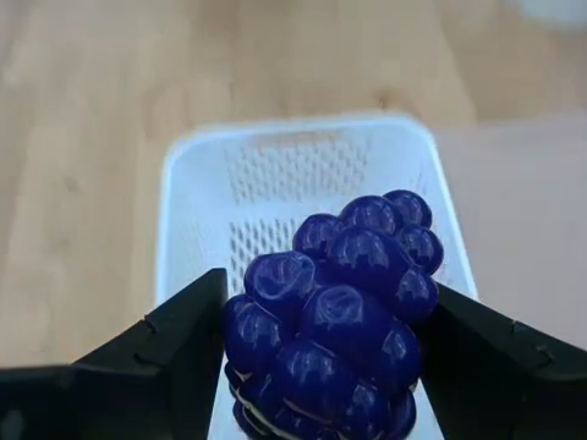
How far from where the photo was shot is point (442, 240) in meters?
0.210

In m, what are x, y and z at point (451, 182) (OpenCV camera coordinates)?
(0.116, -0.027, 0.293)

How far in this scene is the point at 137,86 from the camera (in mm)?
341

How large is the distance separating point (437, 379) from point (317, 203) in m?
0.196

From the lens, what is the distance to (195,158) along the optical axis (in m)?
0.219

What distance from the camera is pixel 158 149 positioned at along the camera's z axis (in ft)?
1.032

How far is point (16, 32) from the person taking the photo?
37.0cm

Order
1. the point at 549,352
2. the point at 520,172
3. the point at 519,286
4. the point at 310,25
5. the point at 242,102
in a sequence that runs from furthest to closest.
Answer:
1. the point at 310,25
2. the point at 242,102
3. the point at 520,172
4. the point at 519,286
5. the point at 549,352

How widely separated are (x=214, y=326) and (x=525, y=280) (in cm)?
24.7

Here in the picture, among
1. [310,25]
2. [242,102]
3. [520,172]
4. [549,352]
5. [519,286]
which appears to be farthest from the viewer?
[310,25]

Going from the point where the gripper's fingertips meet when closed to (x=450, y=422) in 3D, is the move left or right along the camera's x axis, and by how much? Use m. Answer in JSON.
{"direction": "right", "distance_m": 0.025}

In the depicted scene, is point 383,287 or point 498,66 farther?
point 498,66

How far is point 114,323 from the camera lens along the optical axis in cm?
26.0

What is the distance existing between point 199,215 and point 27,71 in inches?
9.98

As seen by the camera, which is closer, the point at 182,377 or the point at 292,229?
the point at 182,377

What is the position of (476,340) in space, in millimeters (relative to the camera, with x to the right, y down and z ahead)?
(34, 22, 73)

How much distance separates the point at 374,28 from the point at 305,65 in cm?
7.7

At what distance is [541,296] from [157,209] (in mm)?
271

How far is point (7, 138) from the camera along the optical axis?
0.321 meters

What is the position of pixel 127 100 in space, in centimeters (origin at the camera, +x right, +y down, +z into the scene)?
(-14.1, -10.2, 33.4)

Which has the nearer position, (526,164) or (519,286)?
(519,286)

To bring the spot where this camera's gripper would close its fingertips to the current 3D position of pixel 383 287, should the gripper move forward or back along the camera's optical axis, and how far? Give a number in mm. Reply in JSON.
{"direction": "back", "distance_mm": 31}

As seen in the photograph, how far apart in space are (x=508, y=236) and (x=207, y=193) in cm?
20.6

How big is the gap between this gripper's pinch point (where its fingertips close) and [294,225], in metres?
0.172

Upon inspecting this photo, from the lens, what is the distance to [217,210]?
26.1cm

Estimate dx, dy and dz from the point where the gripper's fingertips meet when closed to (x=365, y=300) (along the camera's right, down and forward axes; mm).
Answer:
(6, -5, -33)

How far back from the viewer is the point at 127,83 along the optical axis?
34.2cm
